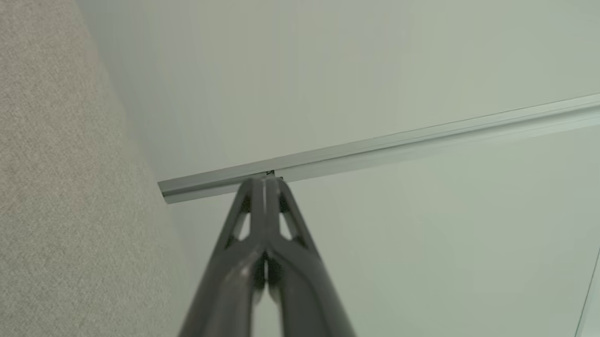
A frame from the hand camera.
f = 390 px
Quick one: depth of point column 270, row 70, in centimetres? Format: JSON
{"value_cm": 70.3}
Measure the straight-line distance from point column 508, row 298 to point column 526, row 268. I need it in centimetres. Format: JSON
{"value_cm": 11.4}
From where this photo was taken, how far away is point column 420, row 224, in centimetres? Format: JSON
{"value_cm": 94.5}
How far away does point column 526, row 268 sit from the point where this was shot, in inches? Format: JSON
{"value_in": 41.9}
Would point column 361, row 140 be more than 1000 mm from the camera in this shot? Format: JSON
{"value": false}
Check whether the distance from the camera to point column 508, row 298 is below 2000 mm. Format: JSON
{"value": true}
